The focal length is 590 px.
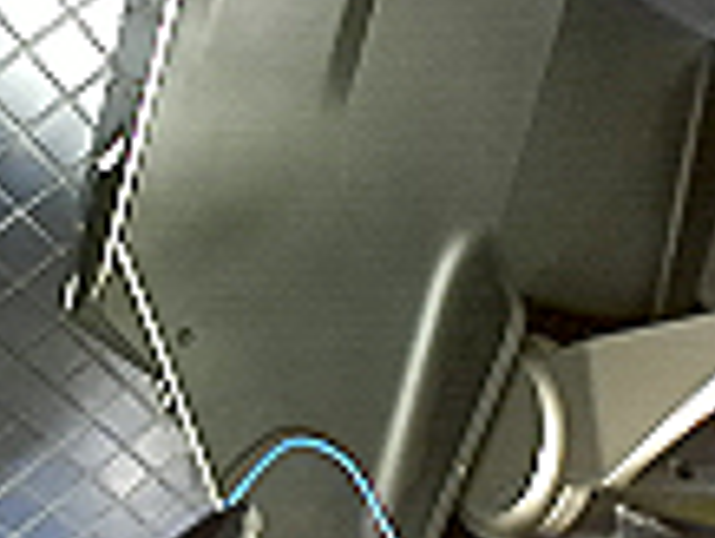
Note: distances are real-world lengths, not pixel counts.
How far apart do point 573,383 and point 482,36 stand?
8.24 inches

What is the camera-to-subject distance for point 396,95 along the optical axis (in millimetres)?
344

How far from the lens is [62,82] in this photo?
0.526 m

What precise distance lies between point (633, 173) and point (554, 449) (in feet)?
0.820

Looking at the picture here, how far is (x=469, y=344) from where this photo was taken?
357mm

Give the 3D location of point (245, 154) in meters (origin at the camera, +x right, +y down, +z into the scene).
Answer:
(-0.059, -0.061, 0.314)

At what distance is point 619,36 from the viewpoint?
45.2 cm

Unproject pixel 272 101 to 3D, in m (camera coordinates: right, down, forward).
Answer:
(-0.046, -0.089, 0.316)

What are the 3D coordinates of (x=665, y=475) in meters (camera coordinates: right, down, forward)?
(0.146, 0.098, 0.280)

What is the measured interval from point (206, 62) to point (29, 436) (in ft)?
1.598

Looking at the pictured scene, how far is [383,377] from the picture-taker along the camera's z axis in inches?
14.09

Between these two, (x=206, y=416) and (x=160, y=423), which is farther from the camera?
(x=160, y=423)

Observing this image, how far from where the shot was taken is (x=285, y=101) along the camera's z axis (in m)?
0.319

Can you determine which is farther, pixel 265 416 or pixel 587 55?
pixel 587 55

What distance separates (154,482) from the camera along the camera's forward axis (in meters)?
0.658

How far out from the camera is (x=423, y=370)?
14.29 inches

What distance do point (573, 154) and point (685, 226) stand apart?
0.118 metres

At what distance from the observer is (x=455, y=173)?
36.5cm

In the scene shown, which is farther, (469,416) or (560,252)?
(560,252)

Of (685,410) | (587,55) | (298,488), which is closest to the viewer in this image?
(685,410)

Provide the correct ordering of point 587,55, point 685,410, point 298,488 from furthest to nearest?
point 587,55 → point 298,488 → point 685,410

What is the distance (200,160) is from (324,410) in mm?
159

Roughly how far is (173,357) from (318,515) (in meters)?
0.137
